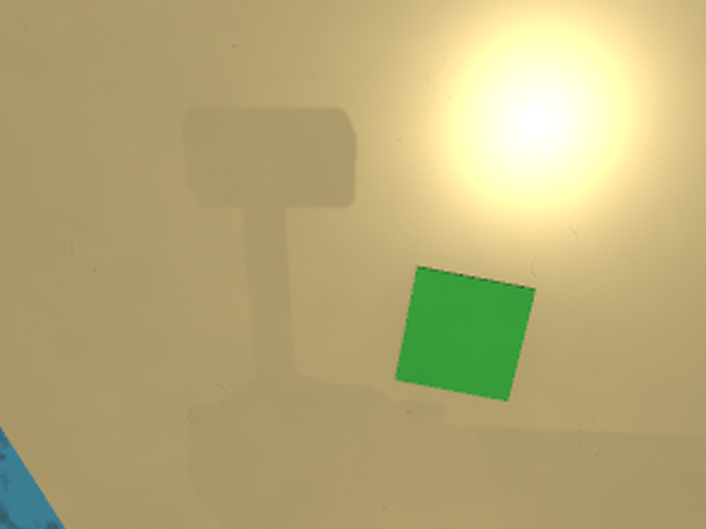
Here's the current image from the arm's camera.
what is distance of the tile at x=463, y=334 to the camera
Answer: 29.9 cm
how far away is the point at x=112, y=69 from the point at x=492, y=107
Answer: 14.7 cm
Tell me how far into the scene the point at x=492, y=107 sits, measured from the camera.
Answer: 28.9 cm
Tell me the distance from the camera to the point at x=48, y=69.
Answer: 30.3 cm
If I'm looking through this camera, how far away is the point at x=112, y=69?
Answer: 30.1 cm
